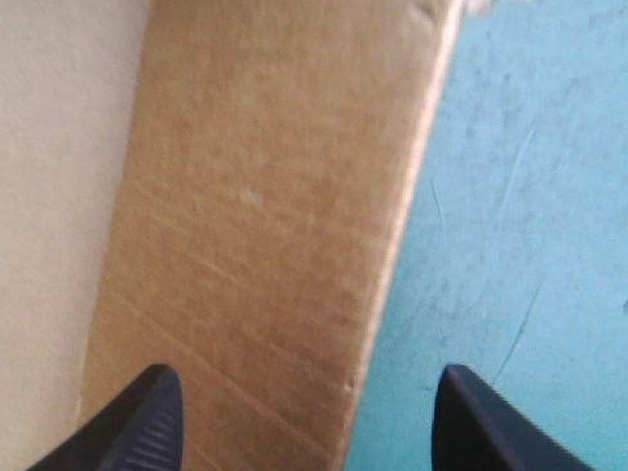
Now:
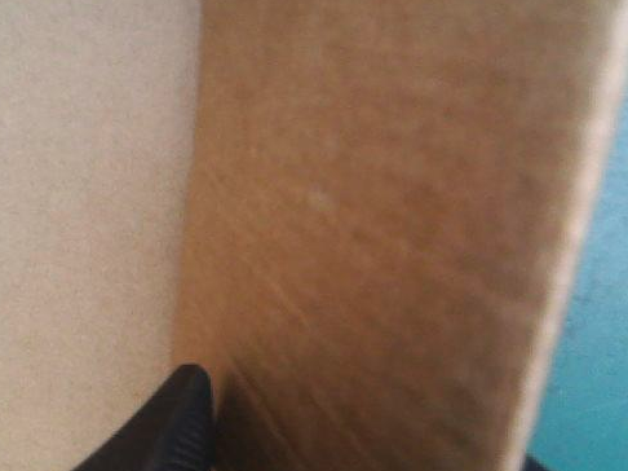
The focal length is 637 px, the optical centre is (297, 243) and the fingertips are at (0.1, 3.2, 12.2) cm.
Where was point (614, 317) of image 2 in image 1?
[474, 331]
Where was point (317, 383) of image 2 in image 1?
[244, 320]
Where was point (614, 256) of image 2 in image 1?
[473, 284]
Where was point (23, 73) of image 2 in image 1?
[10, 109]
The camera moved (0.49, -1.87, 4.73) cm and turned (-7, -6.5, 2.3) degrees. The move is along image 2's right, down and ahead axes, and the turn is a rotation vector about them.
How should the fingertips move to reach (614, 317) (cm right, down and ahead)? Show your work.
In image 1: (474, 331)
Lens distortion: small
With the camera's turn undone = (474, 331) rotated by (7, 6.5, -2.3) degrees = (555, 246)
Parallax in y = 246 - 317 = -71 px
Pixels from centre = 246 - 243 = 3 px
Depth = (focal length * move down - pixels from centre * move ahead) / parallax = (637 * (-1.87) - 3 * 4.73) / (-71) = (-1191.19 - 14.19) / (-71) = -1205.38 / (-71) = 17.0 cm
Right of the camera = (x - centre x) * depth / focal length = (614 - 297) * 17.0 / 637 = 8.5 cm
Down from the camera = (y - centre y) * depth / focal length = (317 - 243) * 17.0 / 637 = 2.0 cm
From the fingertips = (right, down, depth) - fingertips = (8.5, 2.0, 17.0) - (0.1, 3.2, 12.2) = (8.4, -1.2, 4.8) cm
Would the fingertips close on that exact spot? no
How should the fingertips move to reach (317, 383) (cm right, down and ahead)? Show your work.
In image 1: (244, 320)
Lens distortion: small
With the camera's turn undone = (244, 320) rotated by (7, 6.5, -2.3) degrees = (318, 242)
Parallax in y = 242 - 383 = -141 px
Pixels from centre = 242 - 243 = -1 px
Depth = (focal length * move down - pixels from centre * move ahead) / parallax = (637 * (-1.87) - (-1) * 4.73) / (-141) = (-1191.19 - (-4.73)) / (-141) = -1186.46 / (-141) = 8.4 cm
Right of the camera = (x - centre x) * depth / focal length = (317 - 297) * 8.4 / 637 = 0.3 cm
Down from the camera = (y - centre y) * depth / focal length = (383 - 243) * 8.4 / 637 = 1.8 cm
From the fingertips = (right, down, depth) - fingertips = (0.3, 1.8, 8.4) - (0.1, 3.2, 12.2) = (0.2, -1.4, -3.8) cm
Would the fingertips close on that exact spot? no
